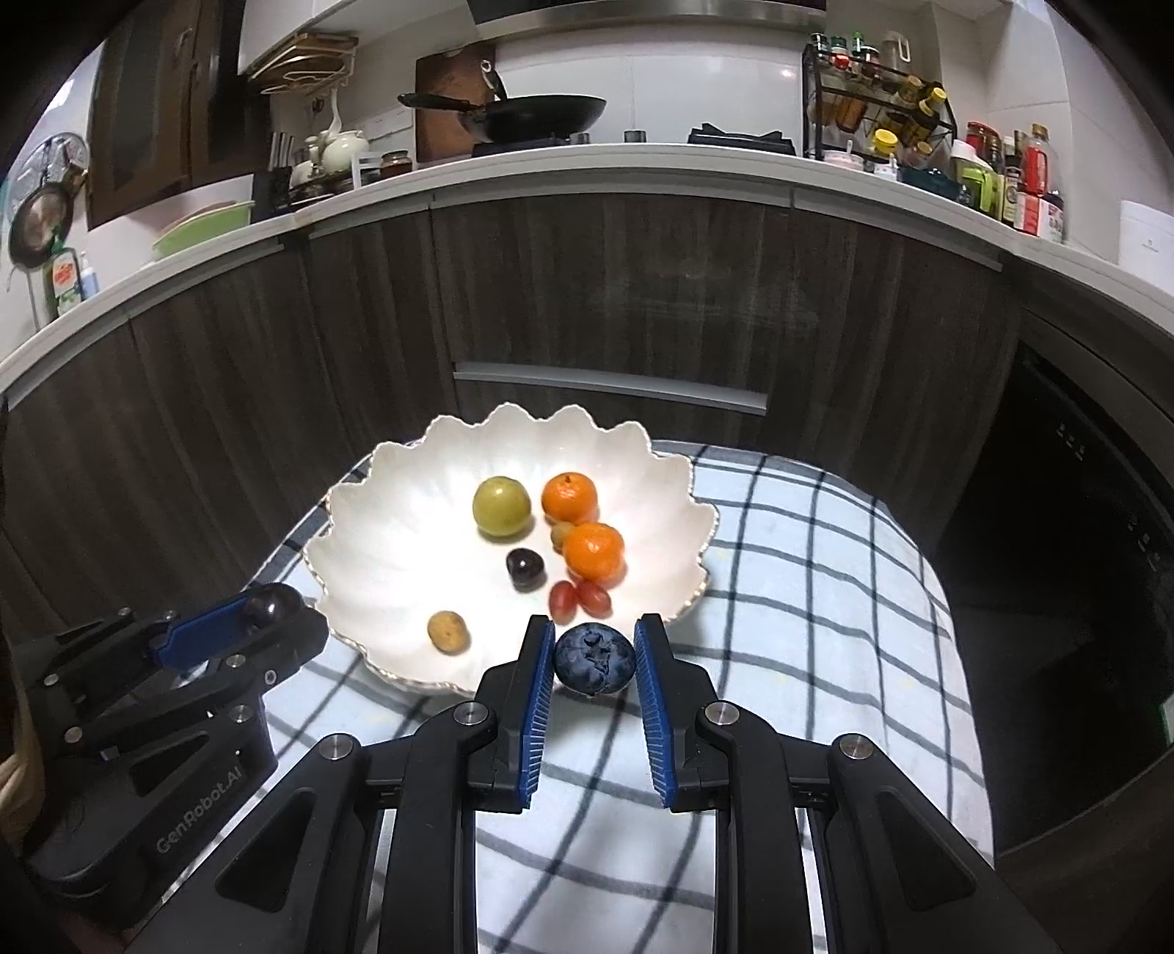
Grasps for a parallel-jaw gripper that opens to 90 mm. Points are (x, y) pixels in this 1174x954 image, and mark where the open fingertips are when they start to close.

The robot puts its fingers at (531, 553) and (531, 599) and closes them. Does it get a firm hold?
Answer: Yes

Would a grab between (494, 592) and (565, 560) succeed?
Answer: No

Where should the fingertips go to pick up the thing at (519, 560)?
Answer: [[526, 608], [534, 547]]

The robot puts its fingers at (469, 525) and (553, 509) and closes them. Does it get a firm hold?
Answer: No

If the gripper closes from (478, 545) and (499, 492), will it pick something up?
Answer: Yes

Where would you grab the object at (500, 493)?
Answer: [[462, 514], [546, 518]]

